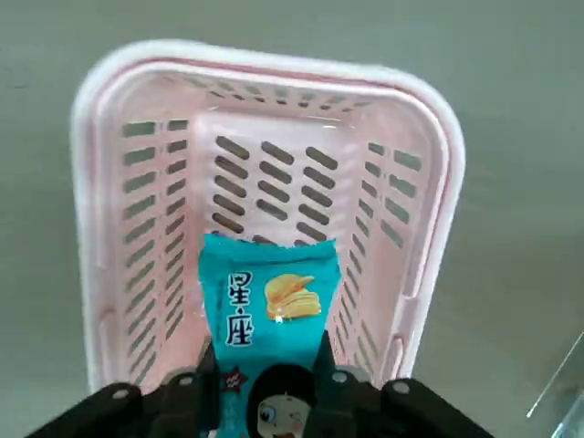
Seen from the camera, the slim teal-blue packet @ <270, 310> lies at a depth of 13.0 cm.
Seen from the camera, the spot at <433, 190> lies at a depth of 18.7 cm.
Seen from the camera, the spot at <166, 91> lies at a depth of 22.1 cm.
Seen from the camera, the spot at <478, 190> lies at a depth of 34.0 cm.
